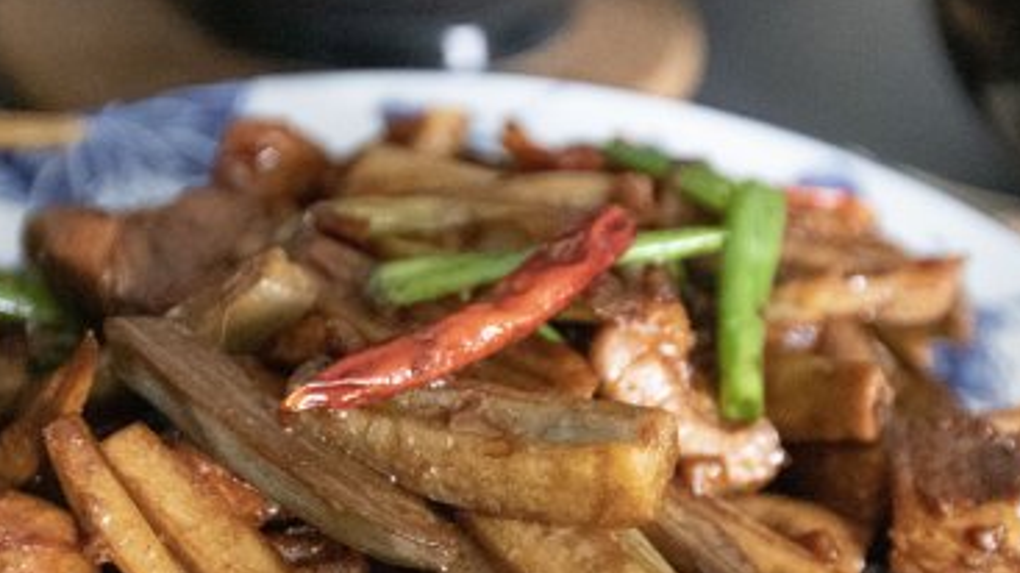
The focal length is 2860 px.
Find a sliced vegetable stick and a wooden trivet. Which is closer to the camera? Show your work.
Sliced vegetable stick: at (518, 452), depth ≈ 44.6 cm
Wooden trivet: at (154, 45), depth ≈ 67.6 cm
Depths: 44.6 < 67.6
Closer to the camera: sliced vegetable stick
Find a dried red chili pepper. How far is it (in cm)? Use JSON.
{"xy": [476, 321], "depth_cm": 46.3}
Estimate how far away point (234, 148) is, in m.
0.552
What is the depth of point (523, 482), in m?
0.446
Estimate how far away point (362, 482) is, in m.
0.450
